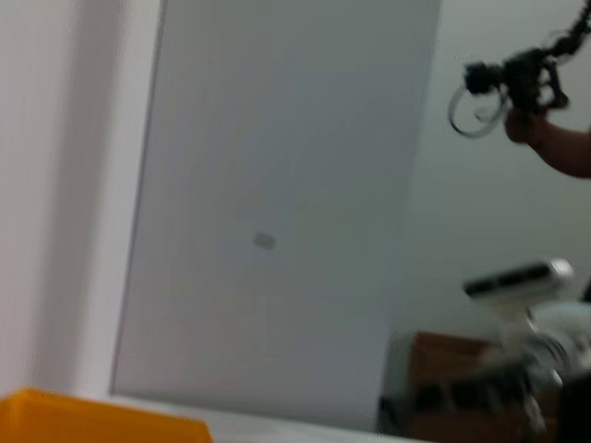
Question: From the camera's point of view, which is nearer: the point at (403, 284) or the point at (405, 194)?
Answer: the point at (405, 194)

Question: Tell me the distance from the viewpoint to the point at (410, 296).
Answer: 3.03 metres

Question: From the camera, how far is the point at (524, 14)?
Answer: 2.66 metres

